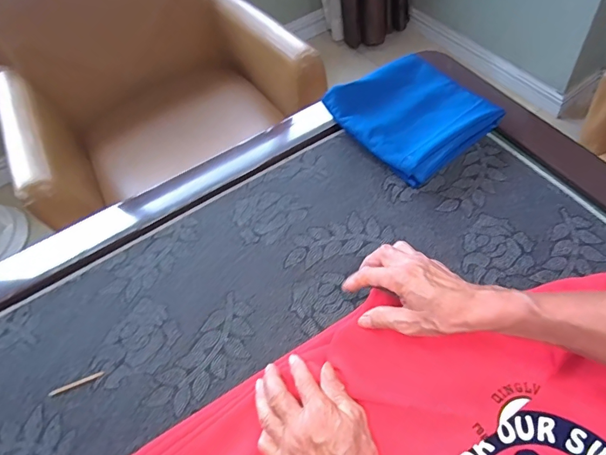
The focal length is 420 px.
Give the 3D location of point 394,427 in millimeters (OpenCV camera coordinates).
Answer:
(92, 196, 407)

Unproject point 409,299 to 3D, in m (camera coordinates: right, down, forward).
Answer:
(0.103, 0.068, 0.393)

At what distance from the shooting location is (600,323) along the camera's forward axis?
29.8 cm

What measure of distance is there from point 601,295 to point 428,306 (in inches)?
5.68

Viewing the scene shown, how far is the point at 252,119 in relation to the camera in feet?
3.980

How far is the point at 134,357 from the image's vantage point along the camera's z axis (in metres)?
0.528

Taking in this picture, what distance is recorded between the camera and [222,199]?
635 millimetres

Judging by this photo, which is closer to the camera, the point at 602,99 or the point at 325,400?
the point at 325,400

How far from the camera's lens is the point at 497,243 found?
518mm

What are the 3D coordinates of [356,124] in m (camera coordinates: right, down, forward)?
(0.083, -0.155, 0.622)

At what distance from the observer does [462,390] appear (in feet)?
1.344

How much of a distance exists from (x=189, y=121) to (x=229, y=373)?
0.883 meters

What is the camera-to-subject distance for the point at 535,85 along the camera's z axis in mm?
1535

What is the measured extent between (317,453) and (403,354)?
0.414 feet

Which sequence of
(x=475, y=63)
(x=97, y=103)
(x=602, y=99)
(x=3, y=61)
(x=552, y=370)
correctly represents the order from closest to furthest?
(x=552, y=370), (x=602, y=99), (x=3, y=61), (x=97, y=103), (x=475, y=63)

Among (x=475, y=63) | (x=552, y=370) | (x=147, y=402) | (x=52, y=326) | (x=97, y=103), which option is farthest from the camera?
(x=475, y=63)

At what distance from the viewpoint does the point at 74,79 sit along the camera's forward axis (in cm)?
112.7

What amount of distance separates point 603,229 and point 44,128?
1.085 metres

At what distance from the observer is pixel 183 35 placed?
1.176m

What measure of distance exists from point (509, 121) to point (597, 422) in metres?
0.424

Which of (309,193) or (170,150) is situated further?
(170,150)

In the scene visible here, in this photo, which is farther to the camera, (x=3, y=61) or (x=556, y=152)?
(x=3, y=61)

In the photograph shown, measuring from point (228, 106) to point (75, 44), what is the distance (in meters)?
0.369
